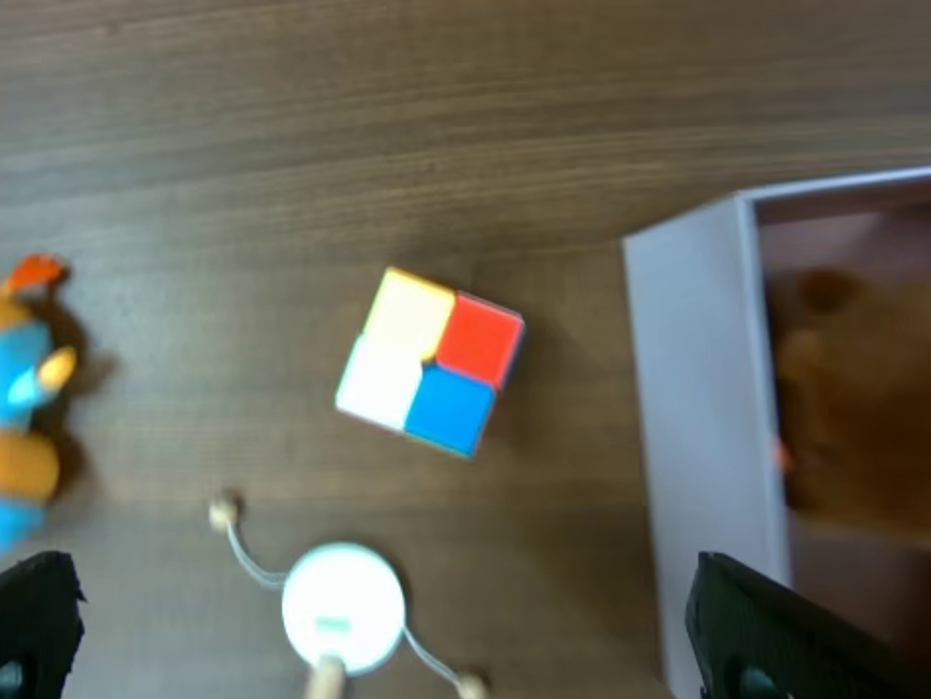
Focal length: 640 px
The fingertips would draw level with the brown plush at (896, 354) after a forward move of 103 millimeters.
To line up with the brown plush, the gripper must shift right.
